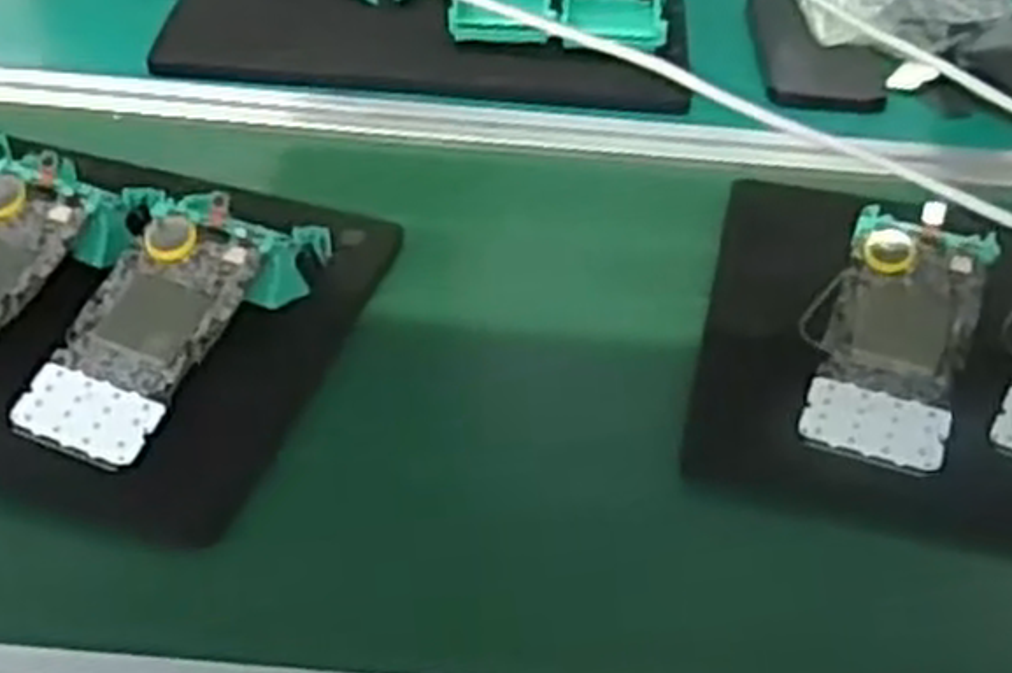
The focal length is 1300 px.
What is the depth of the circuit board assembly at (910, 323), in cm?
63.1
